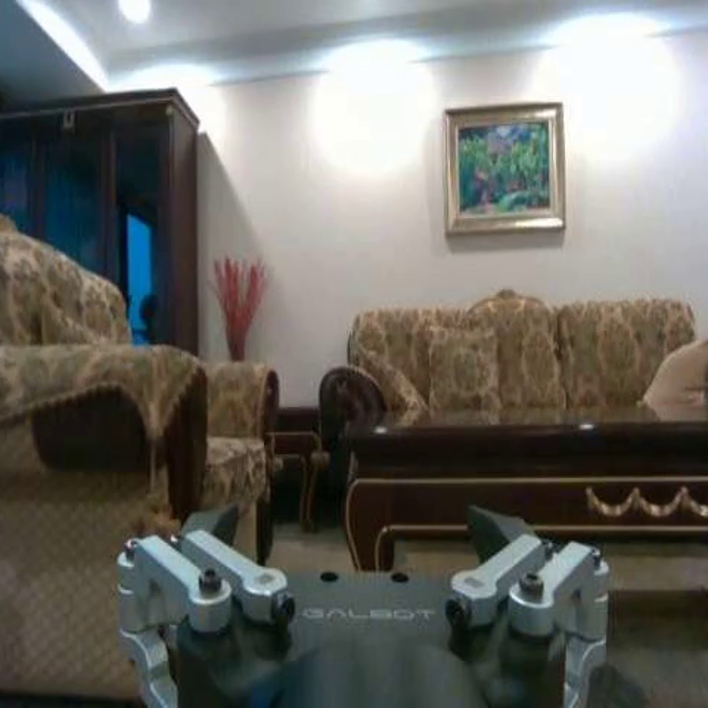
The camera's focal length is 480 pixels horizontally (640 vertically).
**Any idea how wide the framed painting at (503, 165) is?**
approximately 0.78 m

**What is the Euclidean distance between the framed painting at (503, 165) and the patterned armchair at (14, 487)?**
approximately 3.10 m

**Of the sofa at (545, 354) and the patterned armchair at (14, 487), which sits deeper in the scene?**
the sofa

